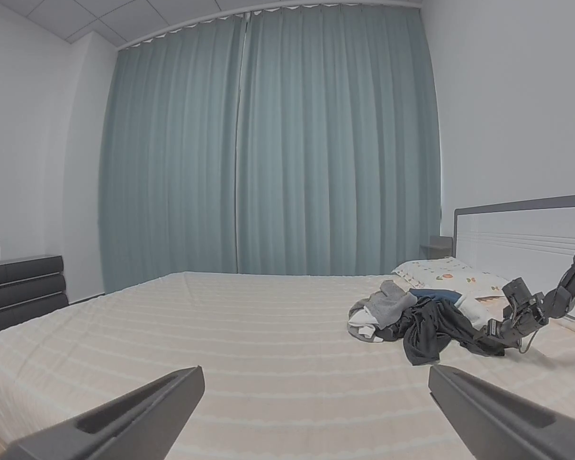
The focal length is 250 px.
distance camera the surface at column 280, row 80

1.99 meters

what is distance between the surface at column 164, row 172 and the surface at column 280, row 80

1.33 meters

Could you work out the distance between the surface at column 426, row 196 and the surface at column 130, row 197?

2.75 meters

How far apart, point to point, are the surface at column 465, row 274 and the surface at column 310, row 226?

1.21 meters

I'd like the distance from the camera to the surface at column 465, row 274.

0.95 meters

How far away from the viewer does the surface at column 341, row 388 sit?

0.43 meters

